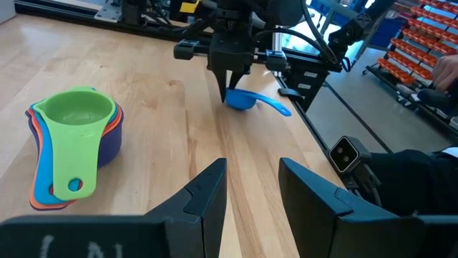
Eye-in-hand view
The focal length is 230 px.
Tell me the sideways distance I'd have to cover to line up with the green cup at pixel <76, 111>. 0.184 m left
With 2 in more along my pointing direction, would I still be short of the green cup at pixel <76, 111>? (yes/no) Yes
